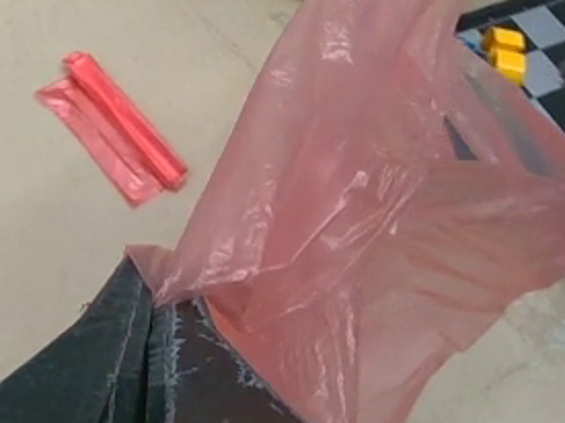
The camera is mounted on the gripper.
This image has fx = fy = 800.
| the folded red strip near (114, 126) depth estimate | 20.9 inches |
| camera-to-point (40, 48) distance | 21.8 inches |
| range the folded red strip near (114, 126) to point (549, 341) | 12.2 inches |
| nearest to cam (point (17, 306)|point (138, 286)) | Point (138, 286) |
| distant one of point (190, 399), point (48, 208) | Point (48, 208) |
| lens-to-point (549, 341) distance | 20.6 inches |
| point (204, 325) depth | 4.3 inches |
